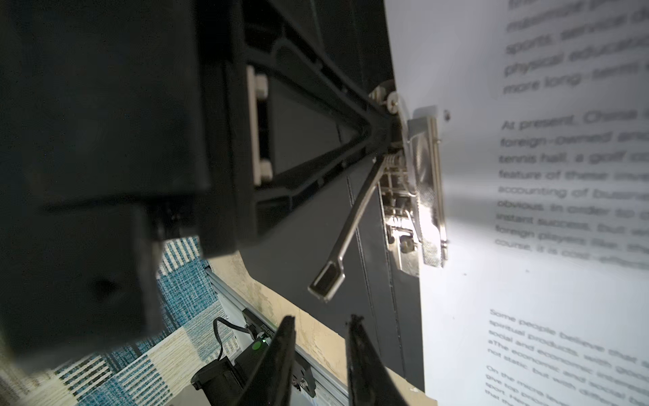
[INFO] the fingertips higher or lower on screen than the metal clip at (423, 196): lower
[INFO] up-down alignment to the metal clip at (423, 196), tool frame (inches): 1.5 up
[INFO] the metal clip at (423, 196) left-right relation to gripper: right
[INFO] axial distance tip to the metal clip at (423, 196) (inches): 1.6
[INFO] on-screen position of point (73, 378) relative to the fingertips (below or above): below
